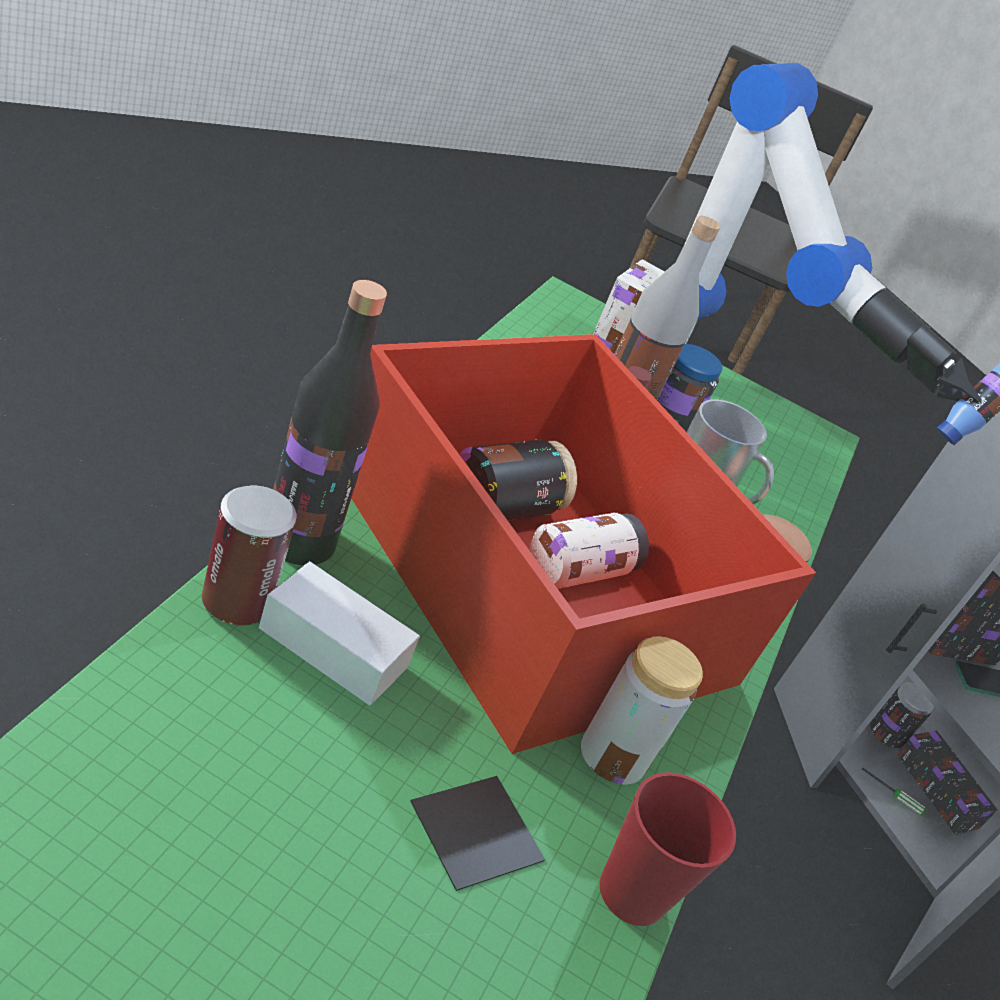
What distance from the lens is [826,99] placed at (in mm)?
3100

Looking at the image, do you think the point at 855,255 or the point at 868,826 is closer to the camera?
the point at 855,255

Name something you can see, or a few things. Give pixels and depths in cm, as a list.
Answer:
- cup (680, 830): 95.7 cm

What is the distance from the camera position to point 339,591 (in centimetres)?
106.2

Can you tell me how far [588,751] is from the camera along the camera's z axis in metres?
1.050

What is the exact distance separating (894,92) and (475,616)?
4.027 meters

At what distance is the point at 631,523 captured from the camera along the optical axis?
4.100ft

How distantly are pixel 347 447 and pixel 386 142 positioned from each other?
10.544 feet

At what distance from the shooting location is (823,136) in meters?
3.153

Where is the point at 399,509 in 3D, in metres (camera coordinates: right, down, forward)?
(-0.102, 0.010, 1.157)

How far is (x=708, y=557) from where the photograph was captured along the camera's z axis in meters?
1.213

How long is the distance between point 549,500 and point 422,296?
2115 mm

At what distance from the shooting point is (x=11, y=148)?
3.178 metres

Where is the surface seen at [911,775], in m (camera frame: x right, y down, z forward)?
(0.858, 0.574, 2.374)

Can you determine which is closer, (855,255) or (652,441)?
(652,441)

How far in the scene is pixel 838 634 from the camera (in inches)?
89.40

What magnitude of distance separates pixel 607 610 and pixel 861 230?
3785 mm

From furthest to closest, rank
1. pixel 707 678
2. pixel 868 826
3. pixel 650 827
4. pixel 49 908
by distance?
pixel 868 826
pixel 707 678
pixel 650 827
pixel 49 908
